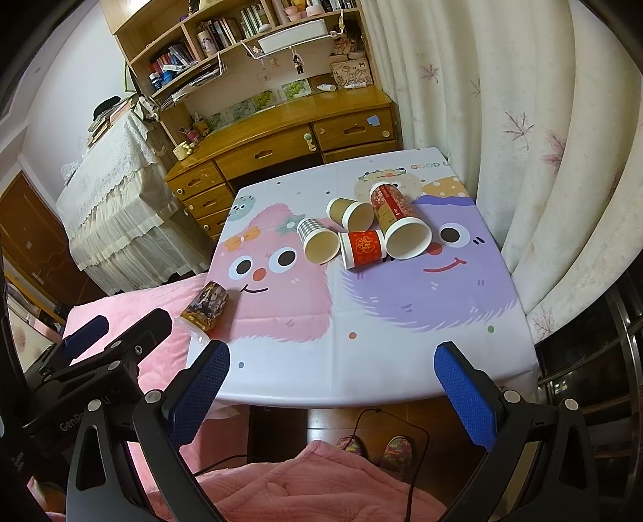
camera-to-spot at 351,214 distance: 22 inches
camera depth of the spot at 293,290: 22 inches
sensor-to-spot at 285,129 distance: 48 inches
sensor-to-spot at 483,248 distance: 20 inches
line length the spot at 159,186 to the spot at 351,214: 70 inches
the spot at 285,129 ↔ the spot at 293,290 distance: 43 inches
